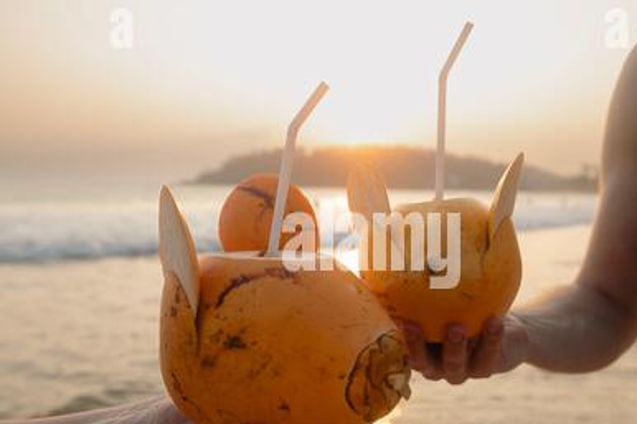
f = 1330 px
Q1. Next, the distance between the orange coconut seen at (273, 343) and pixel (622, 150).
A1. About 66.1cm apart.

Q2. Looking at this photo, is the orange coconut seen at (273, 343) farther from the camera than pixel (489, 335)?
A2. No.

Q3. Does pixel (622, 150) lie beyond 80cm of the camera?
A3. Yes.

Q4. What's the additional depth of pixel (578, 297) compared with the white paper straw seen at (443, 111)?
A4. That's about 44.0cm.

